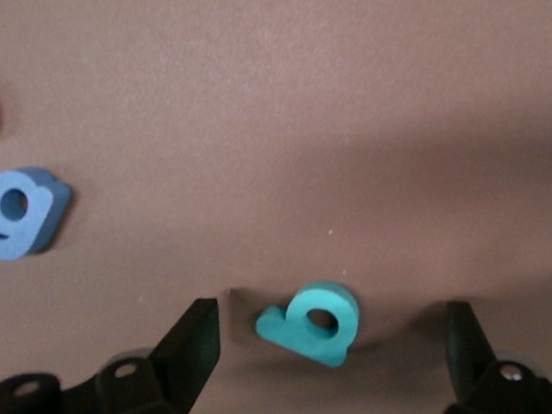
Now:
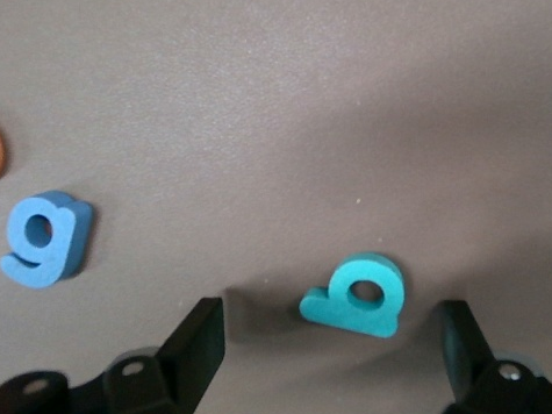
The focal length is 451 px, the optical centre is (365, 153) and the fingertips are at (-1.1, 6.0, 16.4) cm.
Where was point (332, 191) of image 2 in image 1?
[307, 218]
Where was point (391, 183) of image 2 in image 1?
[364, 220]
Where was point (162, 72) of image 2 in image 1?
[164, 75]
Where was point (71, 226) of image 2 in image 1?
[47, 205]
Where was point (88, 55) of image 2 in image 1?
[95, 42]
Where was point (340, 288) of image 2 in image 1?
[298, 312]
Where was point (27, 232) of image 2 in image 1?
[2, 203]
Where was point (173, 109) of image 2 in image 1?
[169, 112]
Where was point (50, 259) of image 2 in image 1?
[20, 234]
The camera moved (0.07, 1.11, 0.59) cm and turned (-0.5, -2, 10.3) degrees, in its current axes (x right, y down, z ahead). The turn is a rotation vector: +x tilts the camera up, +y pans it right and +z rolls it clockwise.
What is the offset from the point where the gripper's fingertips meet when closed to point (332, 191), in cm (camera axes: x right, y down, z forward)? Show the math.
Same point in image 1: (307, 218)
Lens distortion: small
Corrected for the turn = (307, 218) rotated by (0.5, 2, -10.3) degrees = (335, 222)
Shift in y = 222 - 191 = 31 px
Pixels from centre = 222 - 153 = 69 px
Depth = (focal length * move down - pixels from centre * move ahead) / shift = (451 * 1.11 - 69 * 0.59) / 31 = (500.61 - 40.71) / 31 = 459.9 / 31 = 14.8 cm
Right of the camera = (x - centre x) * depth / focal length = (332 - 365) * 14.8 / 451 = -1.1 cm
Down from the camera = (y - centre y) * depth / focal length = (191 - 153) * 14.8 / 451 = 1.2 cm
From the fingertips = (right, down, depth) - fingertips = (-1.1, 1.2, 14.8) - (-1.1, 6.0, 16.4) = (0.0, -4.8, -1.6) cm
Between the fingers? no
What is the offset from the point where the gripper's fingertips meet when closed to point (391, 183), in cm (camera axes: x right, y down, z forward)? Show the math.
Same point in image 1: (364, 220)
Lens distortion: small
Corrected for the turn = (364, 220) rotated by (0.5, 2, -10.3) degrees = (391, 214)
Shift in y = 214 - 183 = 31 px
Pixels from centre = 214 - 153 = 61 px
Depth = (focal length * move down - pixels from centre * move ahead) / shift = (451 * 1.11 - 61 * 0.59) / 31 = (500.61 - 35.99) / 31 = 464.62 / 31 = 15.0 cm
Right of the camera = (x - centre x) * depth / focal length = (391 - 365) * 15.0 / 451 = 0.9 cm
Down from the camera = (y - centre y) * depth / focal length = (183 - 153) * 15.0 / 451 = 1.0 cm
From the fingertips = (right, down, depth) - fingertips = (0.9, 1.0, 15.0) - (-1.1, 6.0, 16.4) = (2.0, -5.0, -1.4) cm
Between the fingers? no
